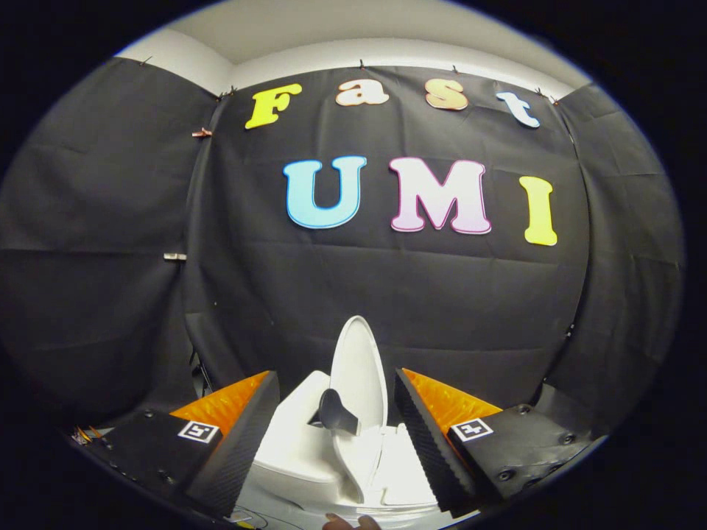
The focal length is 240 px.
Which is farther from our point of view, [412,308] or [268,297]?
[268,297]

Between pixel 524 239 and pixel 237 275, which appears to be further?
pixel 237 275

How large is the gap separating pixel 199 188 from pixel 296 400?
1109 millimetres

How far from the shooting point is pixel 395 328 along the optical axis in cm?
77.4

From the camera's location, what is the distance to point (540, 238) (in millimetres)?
693

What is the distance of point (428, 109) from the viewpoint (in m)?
0.778

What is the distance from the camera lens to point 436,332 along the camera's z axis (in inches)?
29.52

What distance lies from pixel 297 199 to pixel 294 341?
608mm

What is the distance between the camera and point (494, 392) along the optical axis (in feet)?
2.303

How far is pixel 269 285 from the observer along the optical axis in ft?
2.824

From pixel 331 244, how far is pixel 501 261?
0.596 metres

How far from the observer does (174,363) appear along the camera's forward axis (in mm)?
795

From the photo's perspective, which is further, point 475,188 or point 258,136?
point 258,136

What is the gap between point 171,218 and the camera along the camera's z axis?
0.845m

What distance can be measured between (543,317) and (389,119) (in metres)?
1.066

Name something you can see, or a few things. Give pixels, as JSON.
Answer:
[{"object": "seat", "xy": [354, 461]}, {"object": "small white toilet", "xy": [297, 449]}]

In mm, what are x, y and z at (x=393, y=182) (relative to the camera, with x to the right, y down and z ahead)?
(142, -329, 793)

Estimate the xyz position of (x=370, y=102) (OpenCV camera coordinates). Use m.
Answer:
(0.088, -0.815, 0.823)
